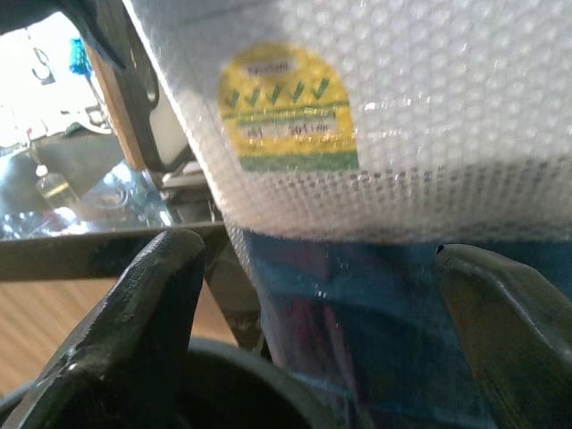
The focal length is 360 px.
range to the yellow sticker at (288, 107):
0.208 metres
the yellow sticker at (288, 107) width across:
0.079 metres
